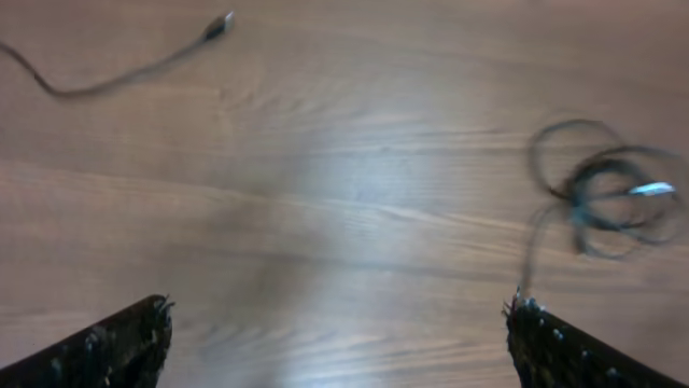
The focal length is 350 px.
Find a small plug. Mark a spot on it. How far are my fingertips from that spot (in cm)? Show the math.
Where the fingertips would meet: at (341, 318), depth ≈ 9.5 cm
Small plug: at (221, 25), depth ≈ 43.5 cm
Forward = object depth - fingertip depth = 43.5 - 9.5 = 34.0 cm
Right of the fingertips ≈ -15.5 cm
Down from the fingertips ≈ -24.6 cm
Total distance = √(forward² + right² + down²) = √(34.0² + (-15.5)² + (-24.6)²) = 44.7 cm
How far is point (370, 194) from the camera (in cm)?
44.9
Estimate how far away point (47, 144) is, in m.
0.406
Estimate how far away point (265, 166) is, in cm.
43.5
